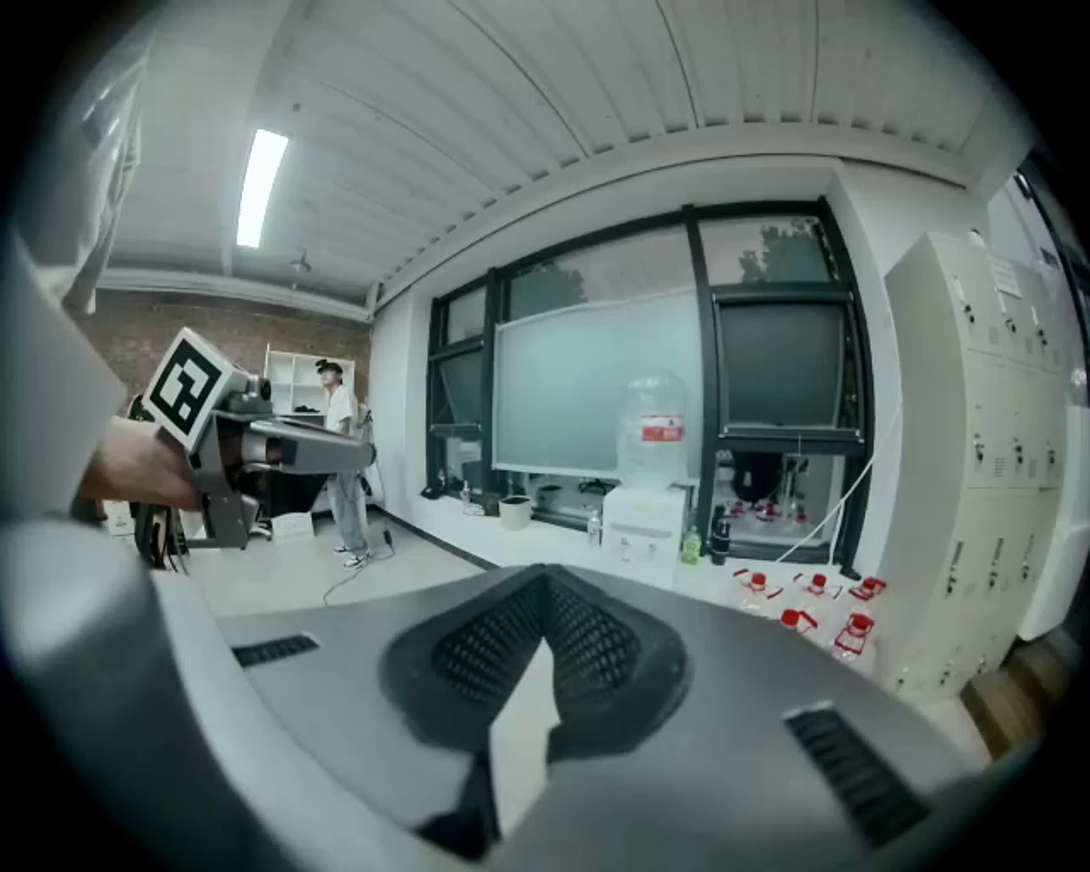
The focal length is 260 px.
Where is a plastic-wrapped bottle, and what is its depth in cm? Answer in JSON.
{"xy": [653, 413], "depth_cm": 89.5}
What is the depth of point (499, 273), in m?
2.100
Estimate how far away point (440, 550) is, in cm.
207.1
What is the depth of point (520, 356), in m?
2.023
